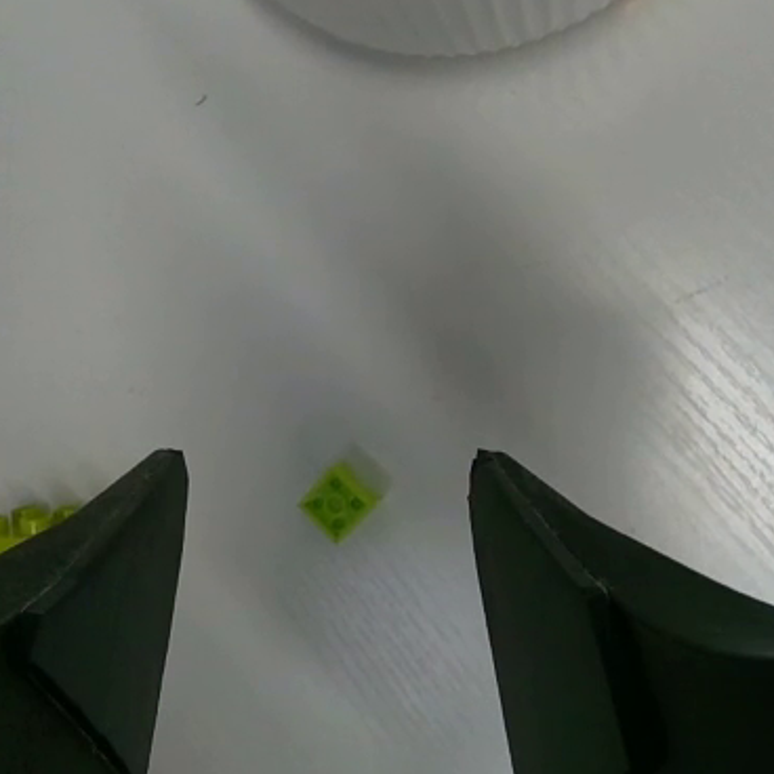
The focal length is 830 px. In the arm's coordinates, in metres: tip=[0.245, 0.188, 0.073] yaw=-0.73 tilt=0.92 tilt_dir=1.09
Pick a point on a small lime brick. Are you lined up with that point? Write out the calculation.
Small lime brick: at (339, 501)
Going straight down, the gripper lands at: (428, 434)
Gap right in the picture ≈ -0.023 m
Gap up in the picture ≈ -0.018 m
Picture right, in the arm's axes = (cos(yaw), sin(yaw)) = (cos(-0.73), sin(-0.73)) = (0.745, -0.667)
Picture up, in the arm's axes = (-sin(yaw), cos(yaw)) = (0.667, 0.745)
Move = gap right · picture right + gap up · picture up = -0.023 · (0.745, -0.667) + (-0.018) · (0.667, 0.745) = (-0.029, 0.002) m
Target = tip + move = (0.245, 0.188) + (-0.029, 0.002) = (0.216, 0.190) m
Distance to move = √((-0.029)² + 0.002²) = 0.029 m
Lined up (within 0.02 m)? 0.029 ≥ 0.02, so no
